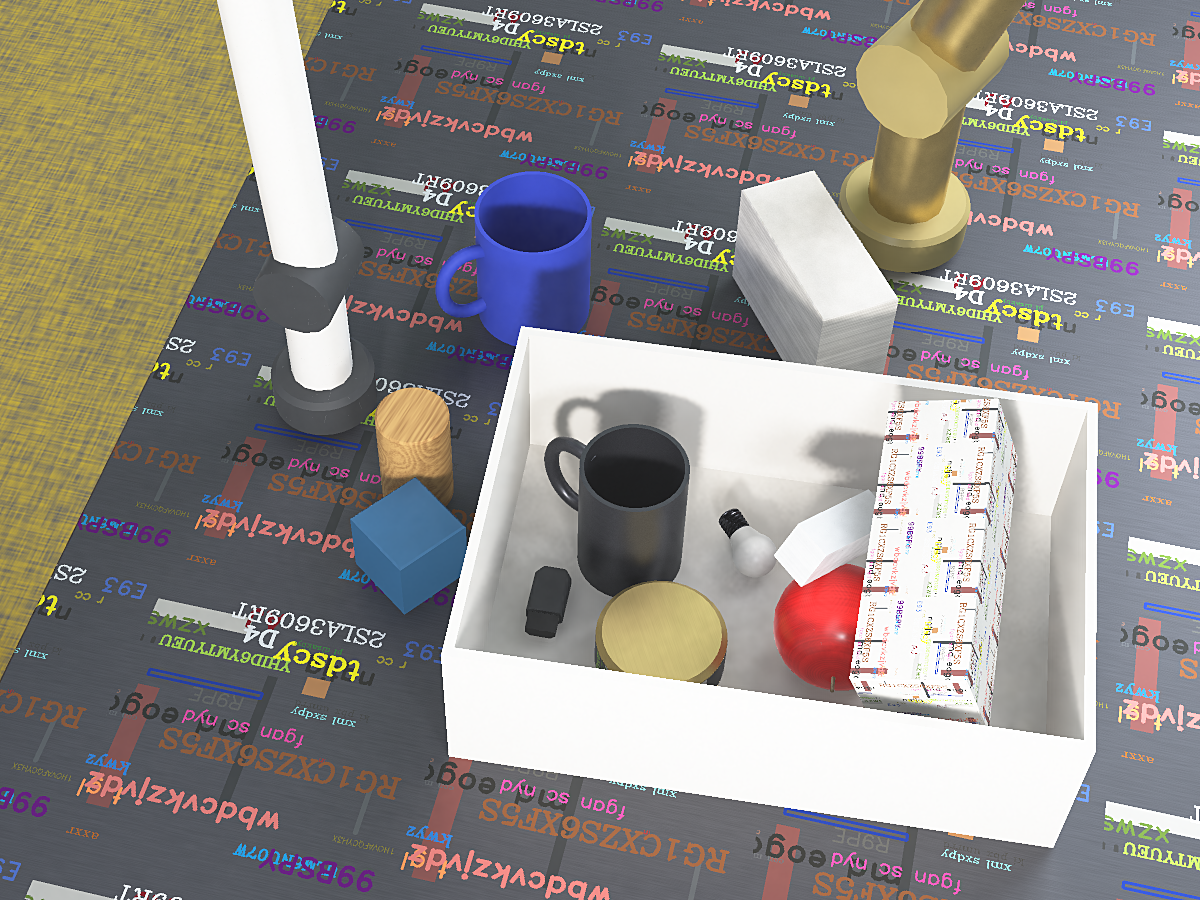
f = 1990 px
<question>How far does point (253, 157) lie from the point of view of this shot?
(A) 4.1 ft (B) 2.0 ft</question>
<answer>A</answer>
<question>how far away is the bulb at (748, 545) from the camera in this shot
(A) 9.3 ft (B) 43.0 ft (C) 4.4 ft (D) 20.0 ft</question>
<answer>C</answer>
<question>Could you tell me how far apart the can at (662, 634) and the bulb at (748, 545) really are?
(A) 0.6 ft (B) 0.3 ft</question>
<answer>B</answer>
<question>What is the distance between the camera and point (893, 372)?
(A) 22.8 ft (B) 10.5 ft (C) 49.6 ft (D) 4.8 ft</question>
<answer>D</answer>
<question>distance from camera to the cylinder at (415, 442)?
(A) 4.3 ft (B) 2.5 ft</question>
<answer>A</answer>
